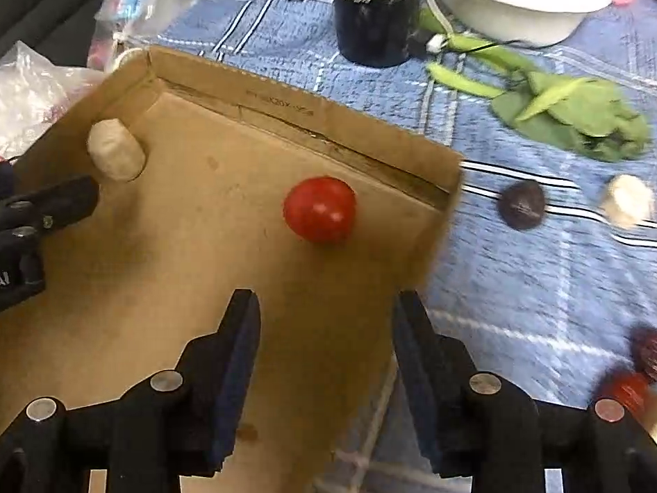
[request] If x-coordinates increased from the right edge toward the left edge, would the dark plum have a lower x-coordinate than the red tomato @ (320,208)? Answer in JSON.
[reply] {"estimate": "yes"}
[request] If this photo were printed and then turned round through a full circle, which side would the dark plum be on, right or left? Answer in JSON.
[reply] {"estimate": "right"}
